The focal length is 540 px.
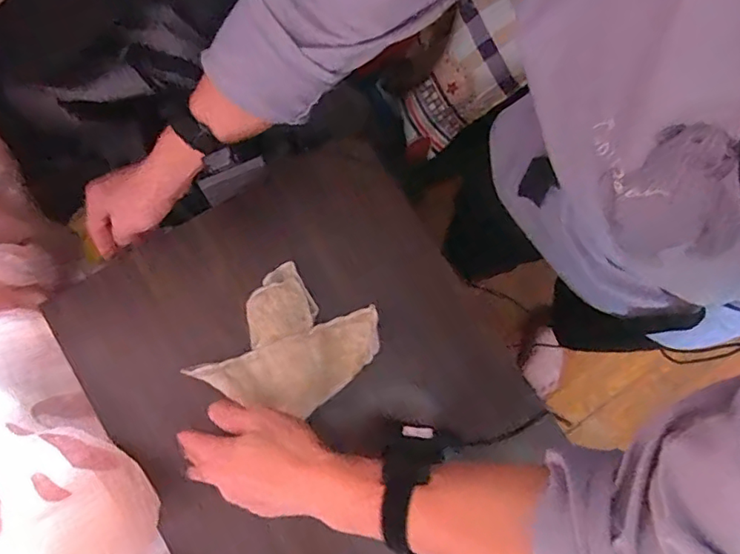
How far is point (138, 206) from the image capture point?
0.558m

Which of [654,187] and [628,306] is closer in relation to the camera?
[654,187]

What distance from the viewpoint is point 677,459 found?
0.955 feet

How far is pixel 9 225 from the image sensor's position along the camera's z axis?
547 millimetres

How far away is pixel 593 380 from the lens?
1405mm

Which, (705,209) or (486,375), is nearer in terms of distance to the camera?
(705,209)

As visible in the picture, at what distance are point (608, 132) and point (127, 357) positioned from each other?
56.1 cm

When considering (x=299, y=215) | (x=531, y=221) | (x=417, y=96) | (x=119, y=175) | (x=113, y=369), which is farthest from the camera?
(x=417, y=96)

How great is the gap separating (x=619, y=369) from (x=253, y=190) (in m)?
1.116

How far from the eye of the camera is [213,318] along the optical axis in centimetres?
70.4

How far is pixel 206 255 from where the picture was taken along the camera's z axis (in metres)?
0.707

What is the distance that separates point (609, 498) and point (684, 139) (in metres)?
0.216

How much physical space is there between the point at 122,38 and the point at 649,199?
0.532 metres

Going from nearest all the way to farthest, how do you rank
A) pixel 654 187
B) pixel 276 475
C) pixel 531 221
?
pixel 654 187 → pixel 276 475 → pixel 531 221

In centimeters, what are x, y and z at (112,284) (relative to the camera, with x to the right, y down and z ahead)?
(-30.6, 0.8, 64.1)

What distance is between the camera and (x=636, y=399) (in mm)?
1408

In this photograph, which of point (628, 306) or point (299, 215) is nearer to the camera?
point (628, 306)

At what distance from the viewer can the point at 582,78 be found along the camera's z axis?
0.341 meters

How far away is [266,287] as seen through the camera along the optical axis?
60.7 cm

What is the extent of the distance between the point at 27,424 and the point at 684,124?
59.1 centimetres

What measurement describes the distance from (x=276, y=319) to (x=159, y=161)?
202 millimetres

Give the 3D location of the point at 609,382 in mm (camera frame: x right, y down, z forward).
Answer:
(622, 274, 1400)

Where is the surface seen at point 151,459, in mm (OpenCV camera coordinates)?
(-242, 203, 599)
